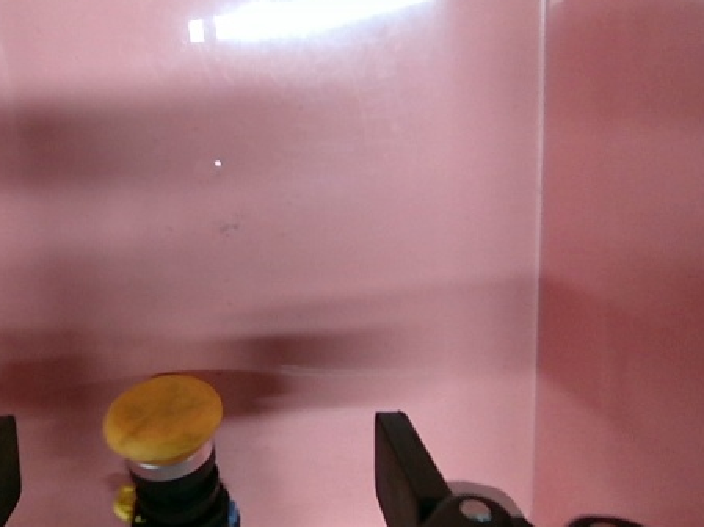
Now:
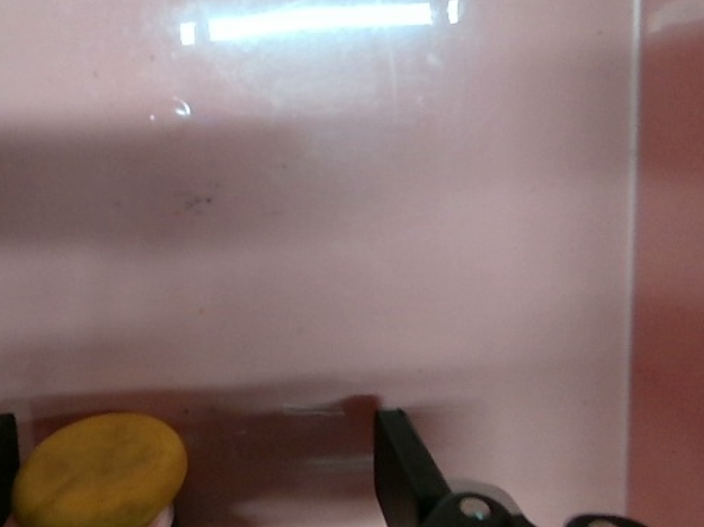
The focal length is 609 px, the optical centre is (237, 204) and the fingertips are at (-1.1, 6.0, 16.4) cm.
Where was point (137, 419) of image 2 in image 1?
[186, 380]
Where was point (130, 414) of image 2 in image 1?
[181, 376]
